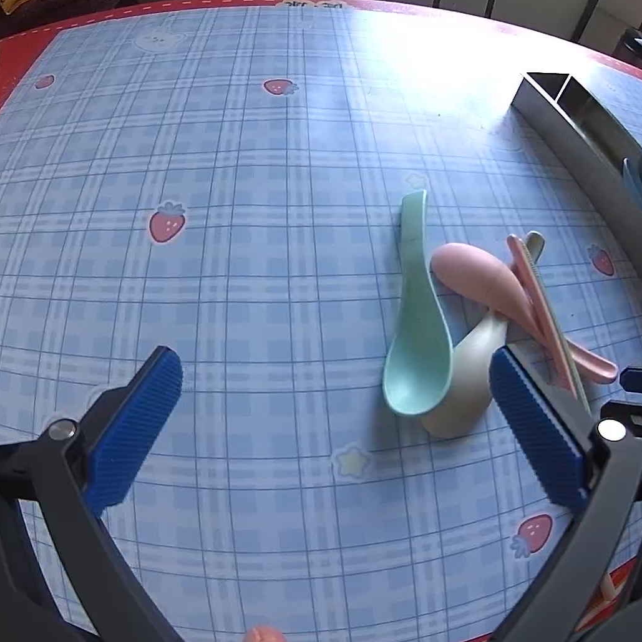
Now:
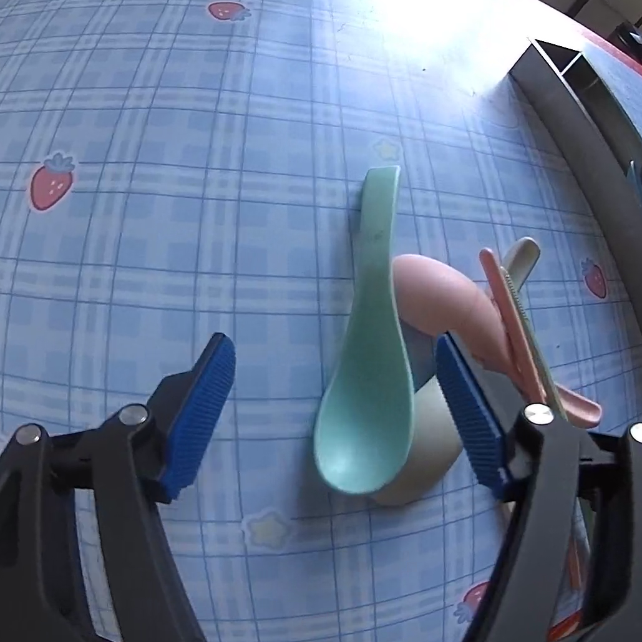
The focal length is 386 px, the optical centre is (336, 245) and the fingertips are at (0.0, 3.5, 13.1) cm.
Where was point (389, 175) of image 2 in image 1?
[418, 197]
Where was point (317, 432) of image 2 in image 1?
[385, 381]
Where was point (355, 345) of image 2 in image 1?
[406, 319]
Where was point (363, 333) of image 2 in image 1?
[411, 310]
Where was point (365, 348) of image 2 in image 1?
[414, 315]
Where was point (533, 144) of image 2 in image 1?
[536, 160]
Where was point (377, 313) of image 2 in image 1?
[420, 295]
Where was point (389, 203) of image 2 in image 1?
[420, 217]
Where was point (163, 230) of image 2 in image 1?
[261, 250]
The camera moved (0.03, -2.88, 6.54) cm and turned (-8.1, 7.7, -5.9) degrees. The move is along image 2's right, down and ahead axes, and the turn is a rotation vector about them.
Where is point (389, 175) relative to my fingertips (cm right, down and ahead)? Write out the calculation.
In image 1: (418, 197)
Lens distortion: small
Corrected for the turn = (418, 197) rotated by (8.1, -7.7, 5.9) degrees = (374, 148)
Disparity in y = 148 - 175 = -27 px
Pixels from centre = 148 - 245 = -97 px
Depth = (focal length * move down - pixels from centre * move ahead) / disparity = (386 * (-2.88) - (-97) * 6.54) / (-27) = (-1111.68 - (-634.38)) / (-27) = -477.3 / (-27) = 17.7 cm
Right of the camera = (x - centre x) * depth / focal length = (389 - 336) * 17.7 / 386 = 2.4 cm
Down from the camera = (y - centre y) * depth / focal length = (175 - 245) * 17.7 / 386 = -3.2 cm
Offset = (right, down, depth) - fingertips = (2.4, -3.2, 17.7) - (0.0, 3.5, 13.1) = (2.4, -6.7, 4.6) cm
Would closing now pinch that exact spot? no
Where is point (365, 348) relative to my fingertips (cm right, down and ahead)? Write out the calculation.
In image 1: (414, 315)
Lens distortion: small
Corrected for the turn = (414, 315) rotated by (8.1, -7.7, 5.9) degrees = (356, 264)
Disparity in y = 264 - 348 = -84 px
Pixels from centre = 264 - 245 = 19 px
Depth = (focal length * move down - pixels from centre * move ahead) / disparity = (386 * (-2.88) - 19 * 6.54) / (-84) = (-1111.68 - 124.26) / (-84) = -1235.94 / (-84) = 14.7 cm
Right of the camera = (x - centre x) * depth / focal length = (365 - 336) * 14.7 / 386 = 1.1 cm
Down from the camera = (y - centre y) * depth / focal length = (348 - 245) * 14.7 / 386 = 3.9 cm
Offset = (right, down, depth) - fingertips = (1.1, 3.9, 14.7) - (0.0, 3.5, 13.1) = (1.1, 0.4, 1.6) cm
Would closing now pinch that exact spot? maybe
